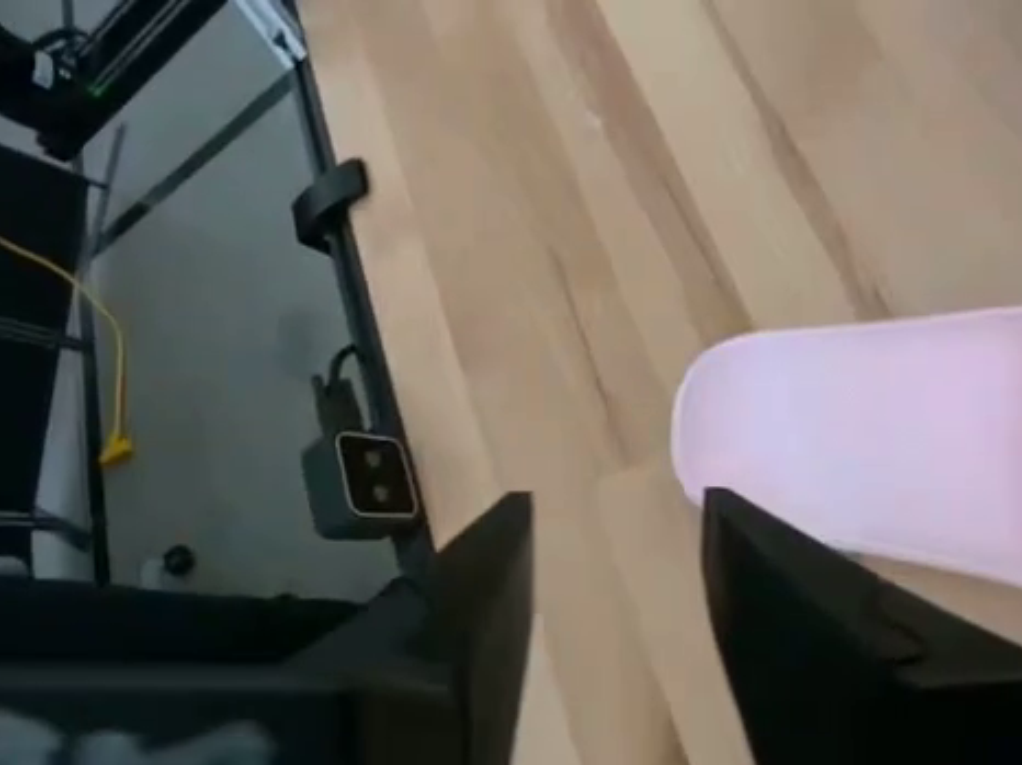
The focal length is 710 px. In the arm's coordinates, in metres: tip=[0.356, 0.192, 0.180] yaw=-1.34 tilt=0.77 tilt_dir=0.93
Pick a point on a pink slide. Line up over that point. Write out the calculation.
Pink slide: at (1005, 446)
Where the gripper would land: (838, 533)
Offset right in the picture ≈ 0.056 m
Offset up in the picture ≈ 0.026 m
Picture right, in the arm's axes = (cos(yaw), sin(yaw)) = (cos(-1.34), sin(-1.34)) = (0.229, -0.973)
Picture up, in the arm's axes = (-sin(yaw), cos(yaw)) = (0.973, 0.229)
Move = offset right * picture right + offset up * picture up = 0.056 * (0.229, -0.973) + 0.026 * (0.973, 0.229) = (0.038, -0.049) m
New position = tip + move = (0.356, 0.192) + (0.038, -0.049) = (0.394, 0.143) m
Length of the move = sqrt(0.038^2 + (-0.049)^2) = 0.062 m
Lined up already (within 0.02 m)? 0.062 >= 0.02, so no
